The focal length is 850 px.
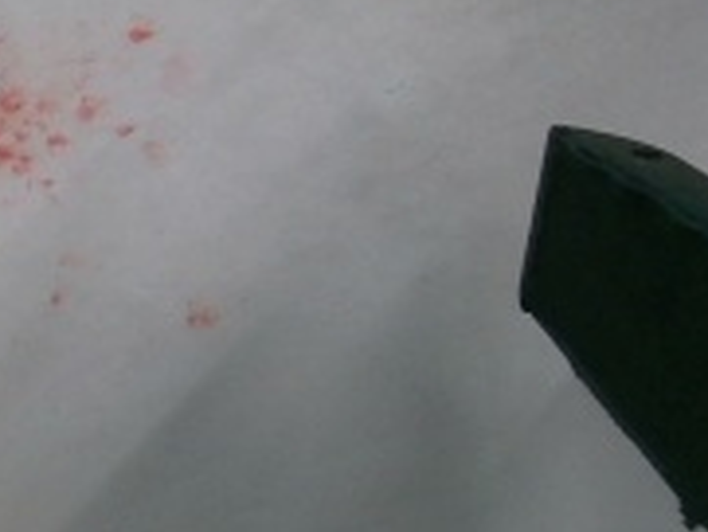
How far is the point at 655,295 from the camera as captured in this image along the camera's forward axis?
85 mm

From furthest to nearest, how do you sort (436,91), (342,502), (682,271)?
(436,91) > (342,502) > (682,271)

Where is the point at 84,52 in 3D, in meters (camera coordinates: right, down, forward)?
(-0.050, -0.039, 0.149)

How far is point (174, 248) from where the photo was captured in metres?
0.13

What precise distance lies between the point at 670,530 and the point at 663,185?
0.154 feet

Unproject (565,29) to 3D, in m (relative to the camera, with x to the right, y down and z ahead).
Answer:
(0.032, -0.038, 0.142)

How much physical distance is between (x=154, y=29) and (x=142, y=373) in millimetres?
65

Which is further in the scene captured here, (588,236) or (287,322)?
(287,322)

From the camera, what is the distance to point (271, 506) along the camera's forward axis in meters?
0.11

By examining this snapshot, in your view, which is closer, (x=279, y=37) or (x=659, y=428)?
(x=659, y=428)

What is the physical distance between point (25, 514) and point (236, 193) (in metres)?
0.06

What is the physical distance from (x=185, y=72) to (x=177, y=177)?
0.02 meters

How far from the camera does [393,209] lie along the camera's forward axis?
0.431ft

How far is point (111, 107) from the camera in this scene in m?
0.14

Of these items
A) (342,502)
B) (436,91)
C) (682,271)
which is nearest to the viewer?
(682,271)

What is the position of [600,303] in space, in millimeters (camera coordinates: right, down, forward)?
(24, 4, 91)

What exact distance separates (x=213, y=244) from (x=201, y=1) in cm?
5.0

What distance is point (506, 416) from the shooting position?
118 mm

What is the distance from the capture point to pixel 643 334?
8.7cm

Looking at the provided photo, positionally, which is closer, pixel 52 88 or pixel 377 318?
pixel 377 318

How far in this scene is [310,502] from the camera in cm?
11.4

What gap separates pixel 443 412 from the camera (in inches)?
4.66

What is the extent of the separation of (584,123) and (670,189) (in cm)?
5.0
